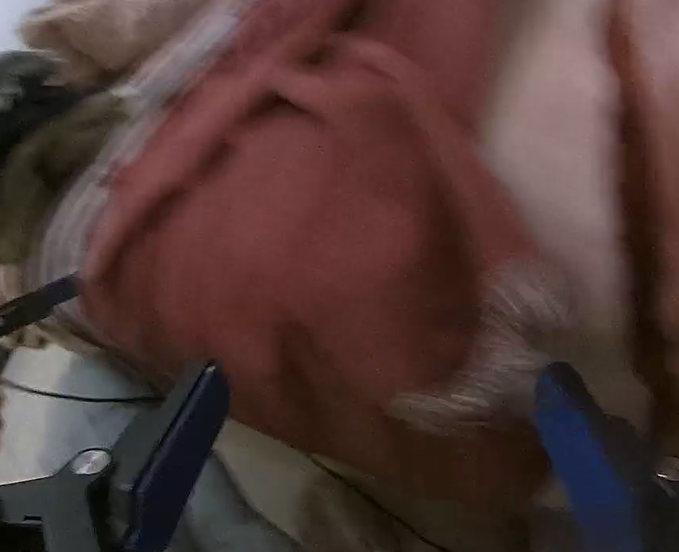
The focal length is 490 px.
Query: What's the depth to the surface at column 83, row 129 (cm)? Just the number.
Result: 51.4
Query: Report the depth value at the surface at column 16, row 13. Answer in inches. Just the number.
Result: 76.4
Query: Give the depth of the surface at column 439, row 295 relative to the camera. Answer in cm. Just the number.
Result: 13.2
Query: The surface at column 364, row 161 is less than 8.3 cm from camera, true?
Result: No.
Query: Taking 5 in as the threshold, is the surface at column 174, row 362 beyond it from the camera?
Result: Yes.
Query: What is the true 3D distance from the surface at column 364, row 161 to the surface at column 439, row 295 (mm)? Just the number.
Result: 50
